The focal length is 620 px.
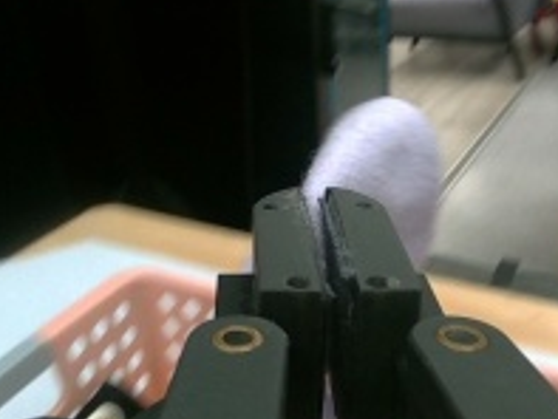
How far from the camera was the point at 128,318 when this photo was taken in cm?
31.1

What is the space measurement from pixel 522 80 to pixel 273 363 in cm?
316.1

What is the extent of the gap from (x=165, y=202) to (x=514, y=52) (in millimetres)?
2250

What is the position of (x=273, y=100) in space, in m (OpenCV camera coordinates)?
(-0.014, -0.251, 1.421)

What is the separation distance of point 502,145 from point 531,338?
2.01 meters

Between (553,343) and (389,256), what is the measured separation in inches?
13.73

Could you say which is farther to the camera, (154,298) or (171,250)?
(171,250)

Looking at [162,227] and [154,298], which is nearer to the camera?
[154,298]

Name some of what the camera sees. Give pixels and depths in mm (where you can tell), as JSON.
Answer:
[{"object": "lilac cloth", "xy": [375, 162]}, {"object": "basket", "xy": [92, 341], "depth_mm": 293}]

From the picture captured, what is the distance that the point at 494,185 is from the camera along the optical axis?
78.35 inches

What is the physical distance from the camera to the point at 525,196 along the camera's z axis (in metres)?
1.89

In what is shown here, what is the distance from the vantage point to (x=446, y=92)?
291.3 cm

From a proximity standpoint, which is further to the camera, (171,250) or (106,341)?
(171,250)

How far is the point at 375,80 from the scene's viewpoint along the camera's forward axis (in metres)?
1.92

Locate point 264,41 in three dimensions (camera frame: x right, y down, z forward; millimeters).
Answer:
(-32, -369, 1351)

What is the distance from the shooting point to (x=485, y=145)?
228.2 cm

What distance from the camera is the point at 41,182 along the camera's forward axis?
151.4 cm

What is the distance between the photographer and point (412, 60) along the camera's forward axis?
3507mm
